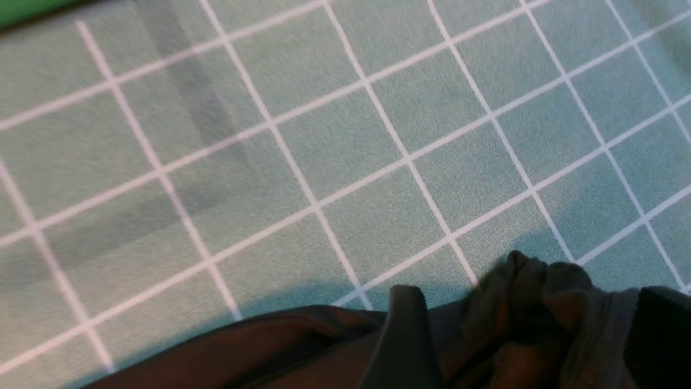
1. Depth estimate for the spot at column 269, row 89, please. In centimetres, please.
20 centimetres
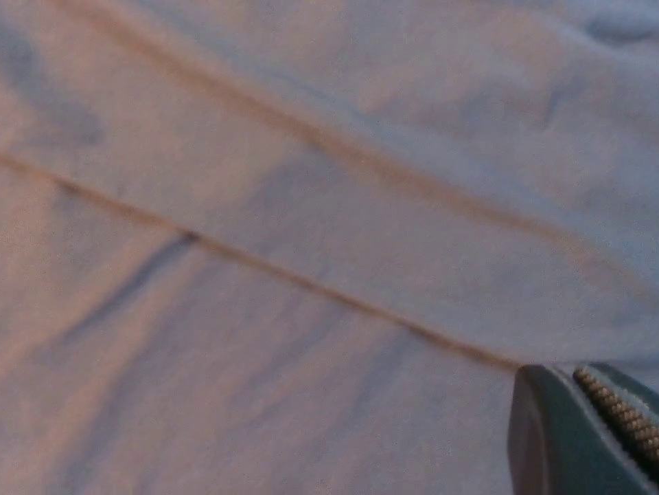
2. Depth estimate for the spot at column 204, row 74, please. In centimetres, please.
27 centimetres
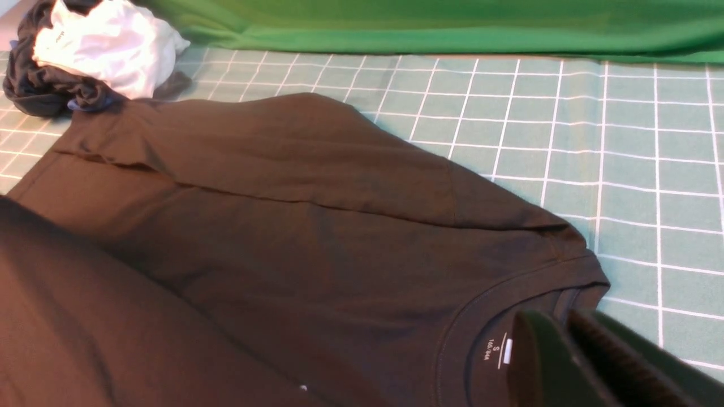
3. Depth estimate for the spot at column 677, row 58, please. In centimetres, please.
57 centimetres
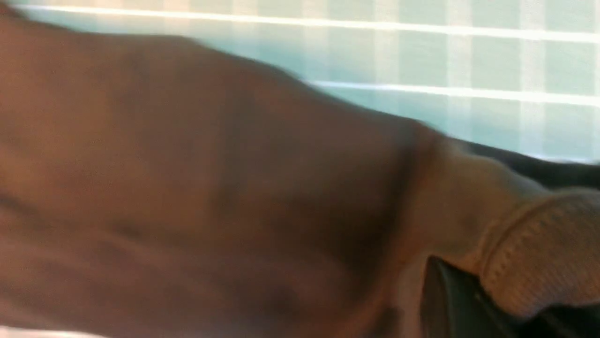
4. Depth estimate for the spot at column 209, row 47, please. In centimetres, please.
30 centimetres
